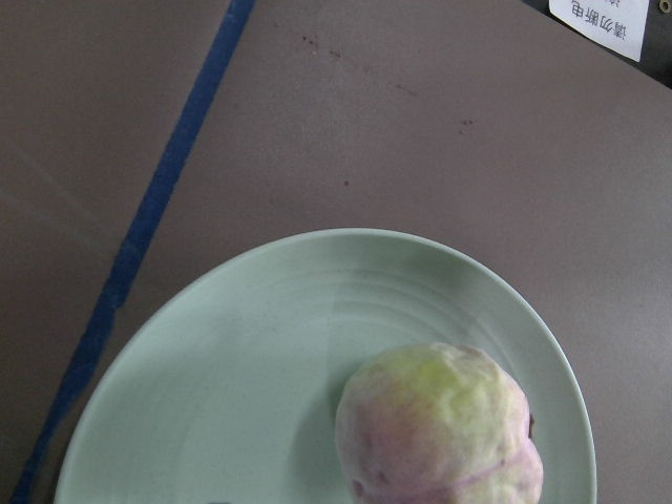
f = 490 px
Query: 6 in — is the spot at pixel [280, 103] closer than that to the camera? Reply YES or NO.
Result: NO.
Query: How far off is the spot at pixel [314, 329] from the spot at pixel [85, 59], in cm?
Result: 15.1 cm.
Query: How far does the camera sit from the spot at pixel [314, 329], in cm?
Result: 21.6 cm.
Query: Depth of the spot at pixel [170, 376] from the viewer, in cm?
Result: 19.1 cm.
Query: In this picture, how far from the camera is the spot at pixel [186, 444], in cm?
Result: 19.7 cm.
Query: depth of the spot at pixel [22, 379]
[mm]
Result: 190 mm.
